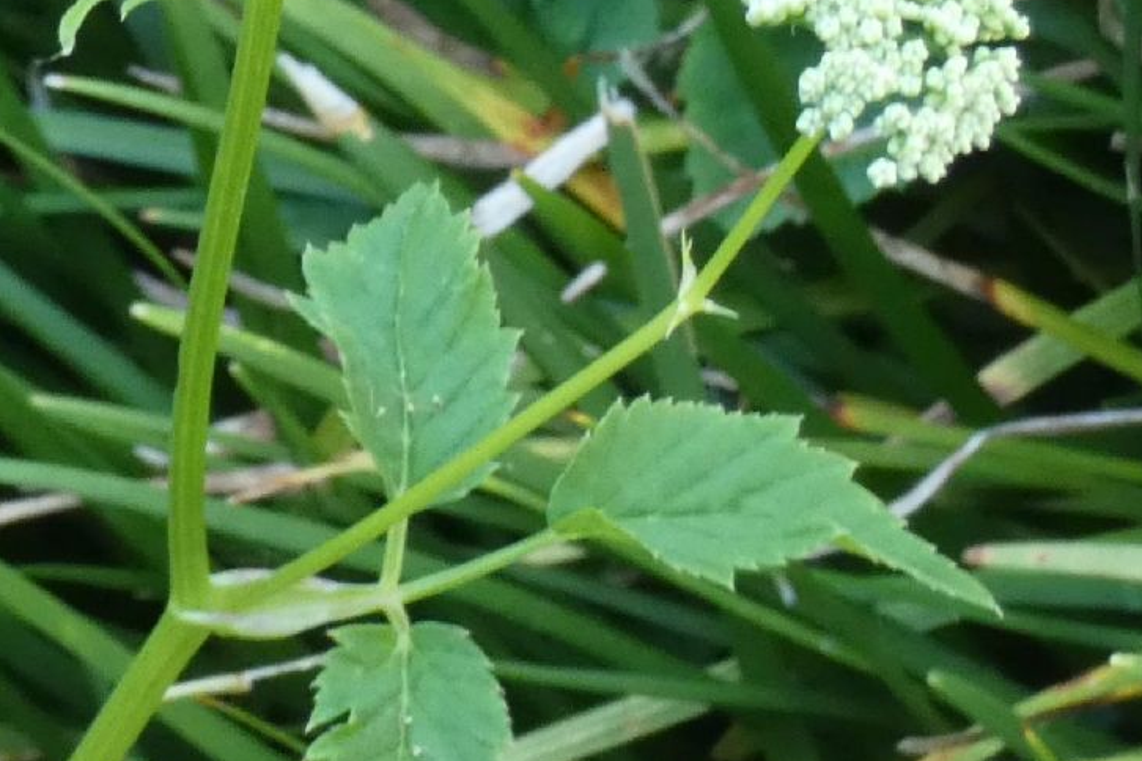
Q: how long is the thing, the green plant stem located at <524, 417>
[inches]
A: about 3.7 in
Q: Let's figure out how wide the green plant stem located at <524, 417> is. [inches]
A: about 0.1 in
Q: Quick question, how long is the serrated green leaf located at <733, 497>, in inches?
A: about 2.3 in
